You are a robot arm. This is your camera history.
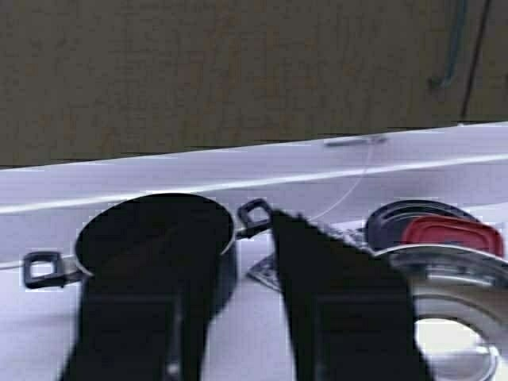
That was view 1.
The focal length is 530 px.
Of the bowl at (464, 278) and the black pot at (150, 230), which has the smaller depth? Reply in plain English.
the bowl

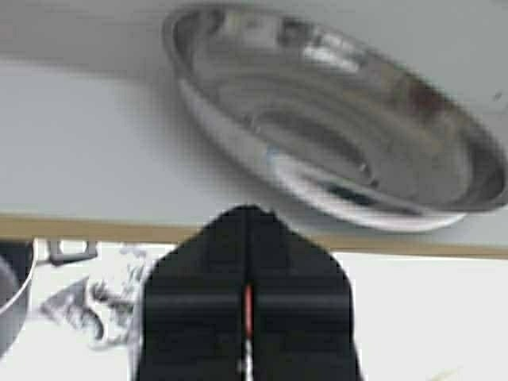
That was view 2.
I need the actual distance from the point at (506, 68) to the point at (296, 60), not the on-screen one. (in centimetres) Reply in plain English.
Straight line: 29.6 cm.

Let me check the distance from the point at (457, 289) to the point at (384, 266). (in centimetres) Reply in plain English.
About 14.3 cm, straight-line.

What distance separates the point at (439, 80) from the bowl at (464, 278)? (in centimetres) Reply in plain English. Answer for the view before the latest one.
Roughly 33.5 cm in a straight line.

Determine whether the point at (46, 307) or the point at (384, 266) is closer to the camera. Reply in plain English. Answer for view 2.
I'd say the point at (46, 307).

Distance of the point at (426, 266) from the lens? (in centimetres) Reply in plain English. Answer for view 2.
Approximately 91.0 cm.

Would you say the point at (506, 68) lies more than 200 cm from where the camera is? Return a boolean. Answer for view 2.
false

